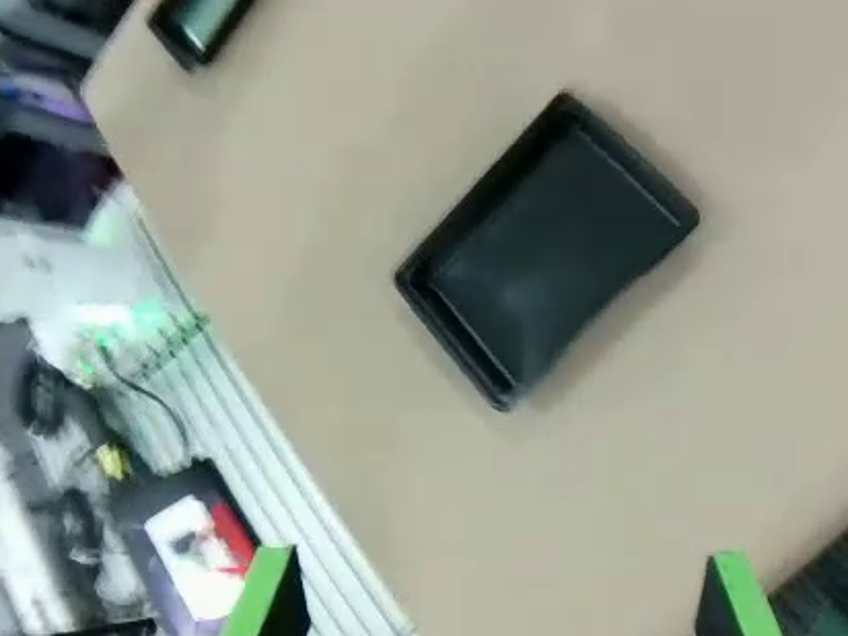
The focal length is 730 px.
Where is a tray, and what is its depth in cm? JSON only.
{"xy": [571, 217], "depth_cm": 51.6}
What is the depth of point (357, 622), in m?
0.747
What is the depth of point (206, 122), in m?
0.694
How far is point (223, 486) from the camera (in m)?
0.838
